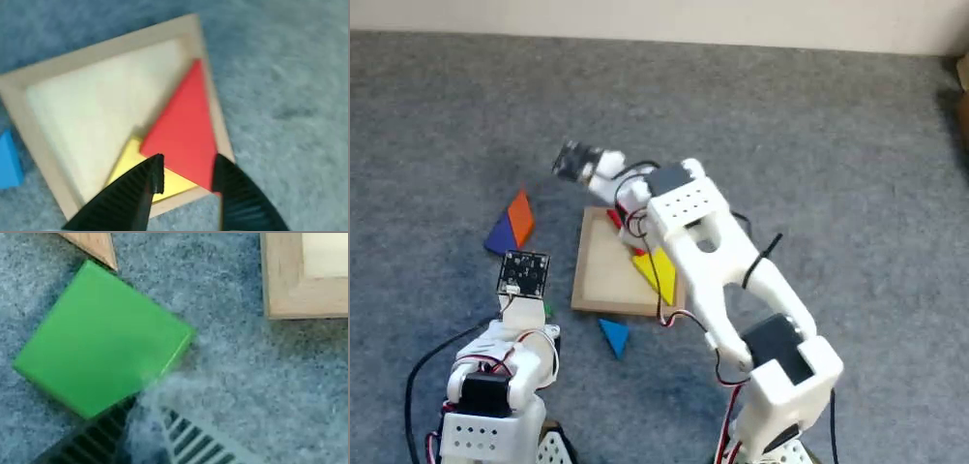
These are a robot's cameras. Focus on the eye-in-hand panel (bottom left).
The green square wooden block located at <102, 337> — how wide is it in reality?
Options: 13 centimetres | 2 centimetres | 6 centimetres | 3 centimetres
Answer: 3 centimetres
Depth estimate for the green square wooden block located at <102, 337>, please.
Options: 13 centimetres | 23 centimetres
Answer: 13 centimetres
